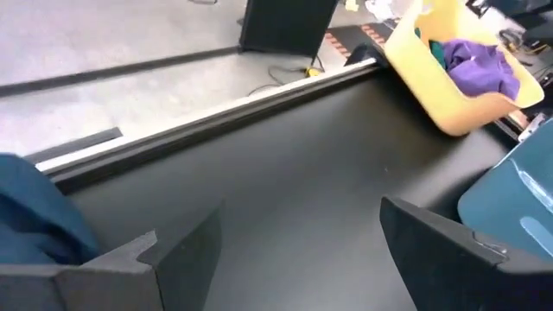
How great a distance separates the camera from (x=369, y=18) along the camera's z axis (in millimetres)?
2643

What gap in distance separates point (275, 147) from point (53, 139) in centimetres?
115.2

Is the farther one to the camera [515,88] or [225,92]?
[225,92]

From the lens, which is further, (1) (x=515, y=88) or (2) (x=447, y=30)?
(2) (x=447, y=30)

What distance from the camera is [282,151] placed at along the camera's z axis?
40.5 centimetres

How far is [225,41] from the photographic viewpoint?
1.82 meters

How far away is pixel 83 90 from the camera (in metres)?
1.30

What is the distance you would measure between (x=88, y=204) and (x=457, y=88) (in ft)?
1.82

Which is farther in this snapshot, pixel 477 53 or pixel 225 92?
pixel 225 92

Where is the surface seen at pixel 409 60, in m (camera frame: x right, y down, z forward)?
(0.240, -0.178, 0.508)

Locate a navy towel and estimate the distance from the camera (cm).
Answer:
(34,216), 22.8 cm

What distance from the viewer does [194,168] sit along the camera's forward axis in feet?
1.15

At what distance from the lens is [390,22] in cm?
272.3

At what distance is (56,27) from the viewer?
1.48m

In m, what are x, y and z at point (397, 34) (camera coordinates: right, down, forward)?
(0.231, -0.243, 0.543)

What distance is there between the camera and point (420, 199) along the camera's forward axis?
0.43 m

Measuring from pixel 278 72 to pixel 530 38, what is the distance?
4.700 ft

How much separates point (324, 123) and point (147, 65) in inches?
54.36
